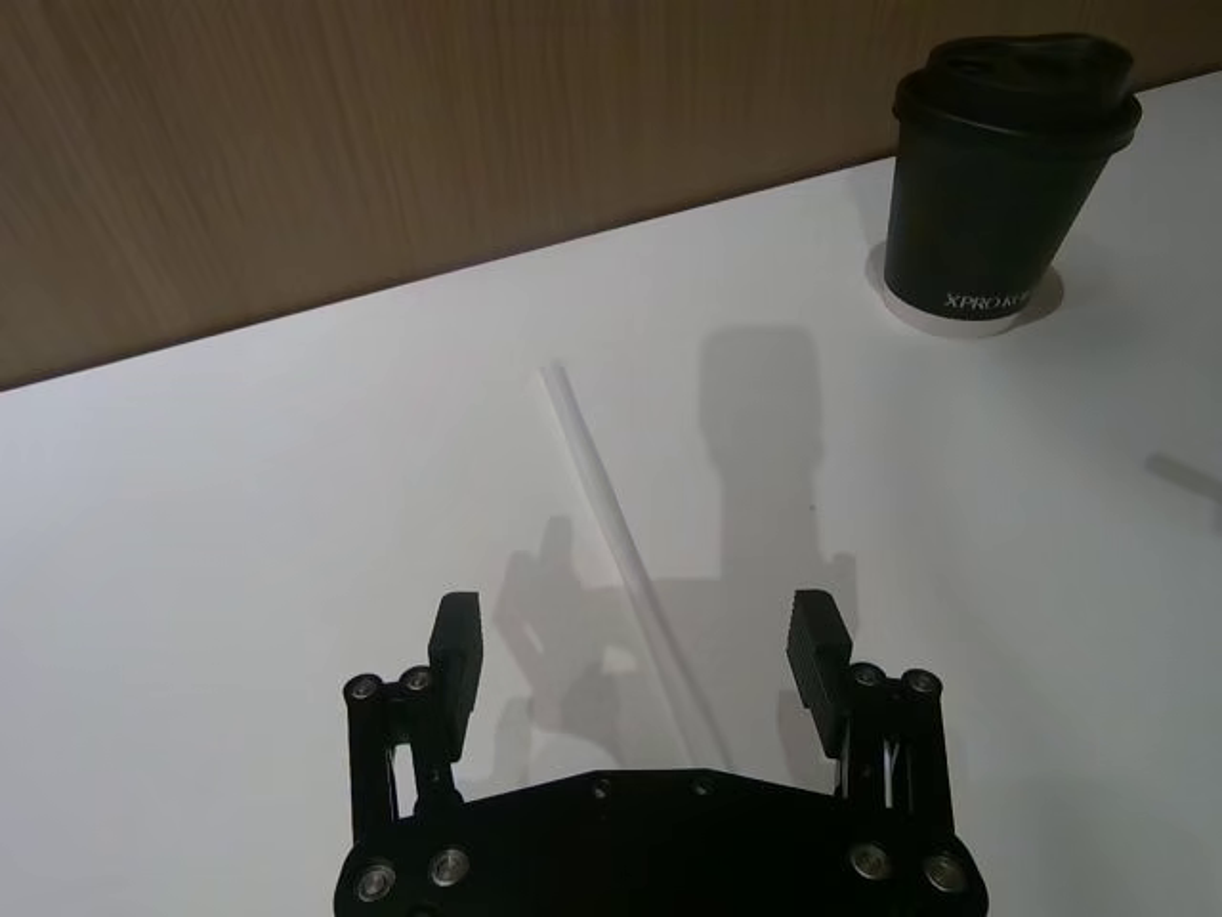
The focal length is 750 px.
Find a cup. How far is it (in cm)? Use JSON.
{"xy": [1003, 191], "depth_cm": 27.9}
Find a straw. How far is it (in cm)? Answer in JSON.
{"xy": [602, 488], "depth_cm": 28.4}
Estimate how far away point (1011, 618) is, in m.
0.236
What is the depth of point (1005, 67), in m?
0.282
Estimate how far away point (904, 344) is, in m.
0.338
